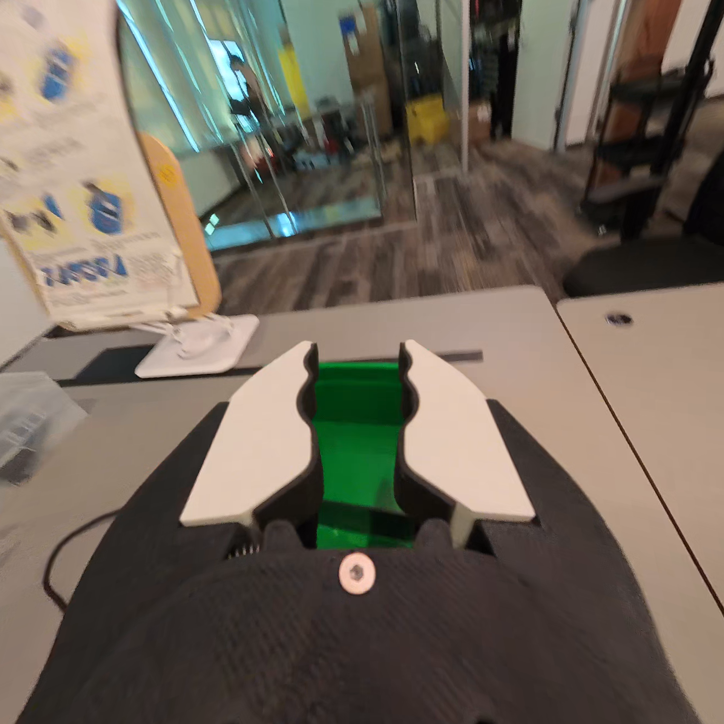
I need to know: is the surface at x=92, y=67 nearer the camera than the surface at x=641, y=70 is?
yes

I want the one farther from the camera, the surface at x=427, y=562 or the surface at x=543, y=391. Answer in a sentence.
Of the surface at x=427, y=562 and the surface at x=543, y=391, the camera is farther from the surface at x=543, y=391.

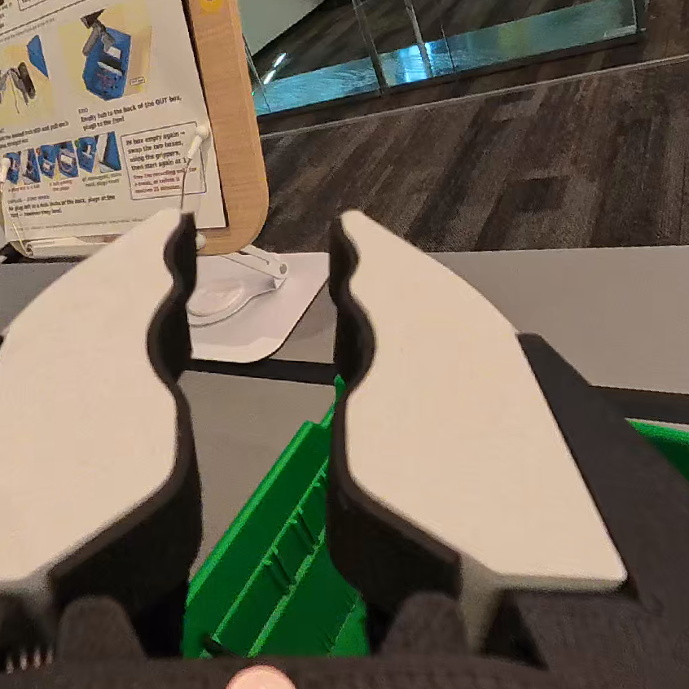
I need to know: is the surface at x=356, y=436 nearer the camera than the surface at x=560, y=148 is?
yes

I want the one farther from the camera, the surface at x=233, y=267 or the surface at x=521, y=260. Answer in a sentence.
Of the surface at x=233, y=267 and the surface at x=521, y=260, the camera is farther from the surface at x=233, y=267.

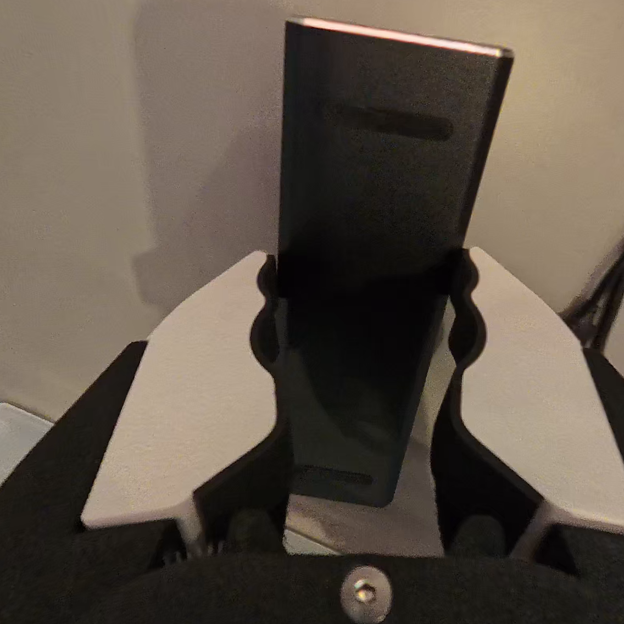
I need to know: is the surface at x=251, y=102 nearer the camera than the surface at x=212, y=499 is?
no

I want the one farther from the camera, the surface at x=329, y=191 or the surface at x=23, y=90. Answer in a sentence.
Of the surface at x=329, y=191 and the surface at x=23, y=90, the camera is farther from the surface at x=23, y=90.

